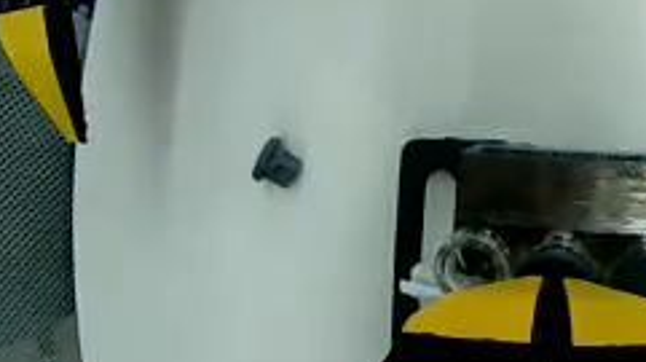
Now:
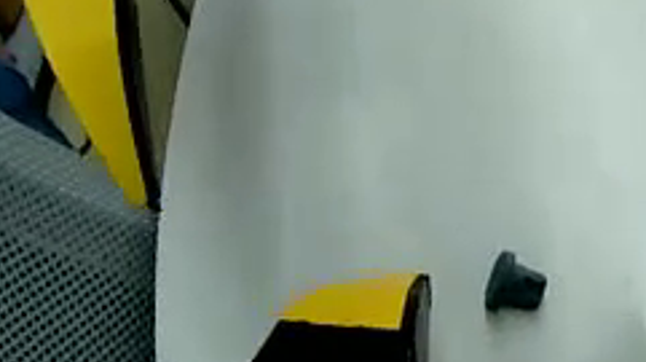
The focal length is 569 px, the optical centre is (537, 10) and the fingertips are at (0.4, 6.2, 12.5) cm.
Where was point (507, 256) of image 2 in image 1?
[275, 142]
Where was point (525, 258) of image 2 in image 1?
[291, 144]
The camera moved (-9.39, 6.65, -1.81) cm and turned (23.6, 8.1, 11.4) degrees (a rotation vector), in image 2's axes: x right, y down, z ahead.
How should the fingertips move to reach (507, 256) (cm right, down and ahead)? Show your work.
In image 1: (275, 142)
Lens distortion: too large to triangulate
Estimated depth ≈ 15.5 cm
Right of the camera ≈ -0.9 cm
Down from the camera ≈ 7.2 cm
Offset = (right, down, depth) - fingertips = (-0.9, 7.2, 15.5) - (0.4, 6.2, 12.5) = (-1.3, 1.0, 3.0) cm
Between the fingers? no
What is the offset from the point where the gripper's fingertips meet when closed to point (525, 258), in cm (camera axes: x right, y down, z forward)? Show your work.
In image 1: (291, 144)
Lens distortion: large, but it has little effect on this depth
With the camera's turn undone = (291, 144) rotated by (-23.6, -8.1, -11.4) degrees = (181, 542)
Disparity in x = 181 - 525 = -344 px
Pixels from centre = 181 - 537 = -356 px
Depth = (focal length * move right - pixels from centre * move ahead) / disparity = (569 * (-9.39) - (-356) * (-1.81)) / (-344) = (-5342.91 - 644.36) / (-344) = -5987.27 / (-344) = 17.4 cm
Right of the camera ≈ -0.4 cm
Down from the camera ≈ 8.1 cm
Offset = (right, down, depth) - fingertips = (-0.4, 8.1, 17.4) - (0.4, 6.2, 12.5) = (-0.8, 1.9, 4.9) cm
Between the fingers? no
